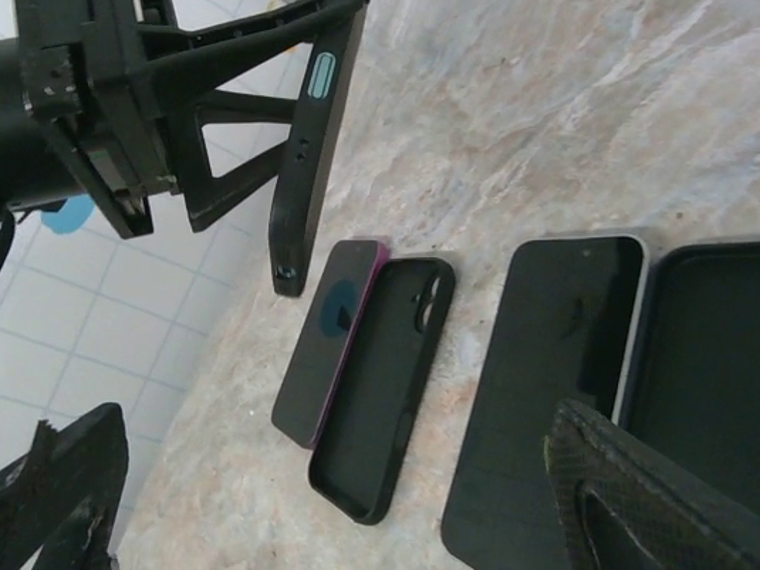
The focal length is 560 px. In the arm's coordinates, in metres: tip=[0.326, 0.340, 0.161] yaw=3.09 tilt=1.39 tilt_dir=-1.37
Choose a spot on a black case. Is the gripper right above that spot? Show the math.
Black case: pixel (355, 464)
Going straight down, the gripper lands: below the picture
Error right in the picture ≈ -0.175 m
Error up in the picture ≈ 0.090 m
Picture right, in the arm's axes = (cos(yaw), sin(yaw)) = (cos(3.09), sin(3.09)) = (-0.999, 0.052)
Picture up, in the arm's axes = (-sin(yaw), cos(yaw)) = (-0.052, -0.999)
Move = error right × picture right + error up × picture up = -0.175 × (-0.999, 0.052) + 0.090 × (-0.052, -0.999) = (0.170, -0.099) m
New position = tip + move = (0.326, 0.340) + (0.170, -0.099) = (0.496, 0.241) m
Distance to move = √(0.170² + (-0.099)²) = 0.197 m
Lined up (within 0.02 m)? 0.197 ≥ 0.02, so no
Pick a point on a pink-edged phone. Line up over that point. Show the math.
Pink-edged phone: pixel (355, 260)
Going straight down, the gripper lands: below the picture
Error right in the picture ≈ -0.157 m
Error up in the picture ≈ 0.229 m
Picture right, in the arm's axes = (cos(yaw), sin(yaw)) = (cos(3.09), sin(3.09)) = (-0.999, 0.052)
Picture up, in the arm's axes = (-sin(yaw), cos(yaw)) = (-0.052, -0.999)
Move = error right × picture right + error up × picture up = -0.157 × (-0.999, 0.052) + 0.229 × (-0.052, -0.999) = (0.145, -0.237) m
New position = tip + move = (0.326, 0.340) + (0.145, -0.237) = (0.471, 0.103) m
Distance to move = √(0.145² + (-0.237)²) = 0.278 m
Already lined up (within 0.02 m)? 0.278 ≥ 0.02, so no
